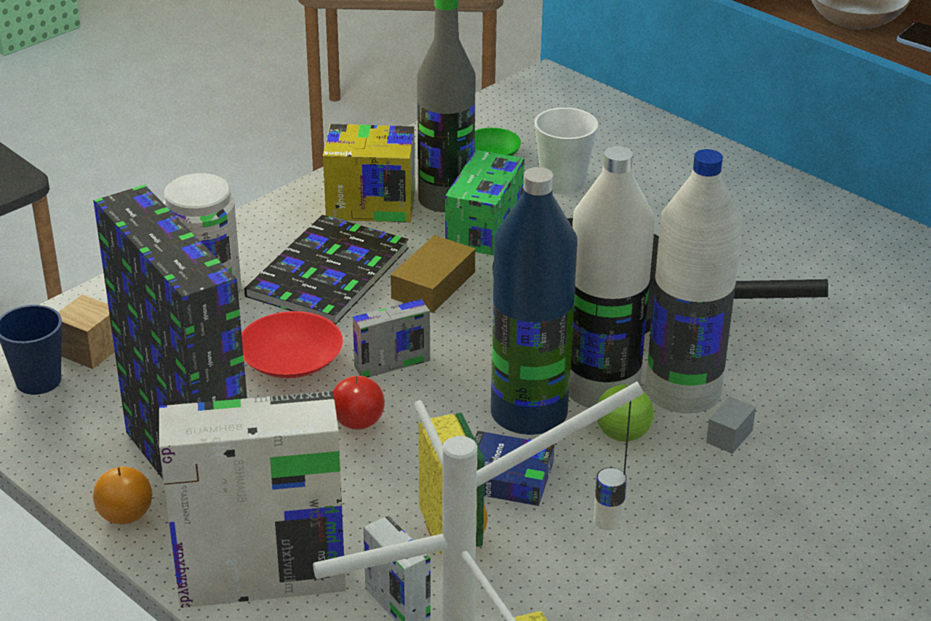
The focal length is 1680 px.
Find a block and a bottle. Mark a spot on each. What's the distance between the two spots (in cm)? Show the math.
Block: at (86, 331), depth ≈ 192.9 cm
Bottle: at (610, 281), depth ≈ 180.4 cm
Difference in the image plane ≈ 59.4 cm
Depth difference = 192.9 − 180.4 = 12.5 cm
Total distance = √(difference in the image plane² + depth difference²) = √(59.4² + 12.5²) = 60.7 cm
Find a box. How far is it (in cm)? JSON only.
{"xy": [166, 314], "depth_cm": 161.0}
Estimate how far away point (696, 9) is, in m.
2.354
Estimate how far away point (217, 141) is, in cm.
395.9
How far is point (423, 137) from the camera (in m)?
2.194
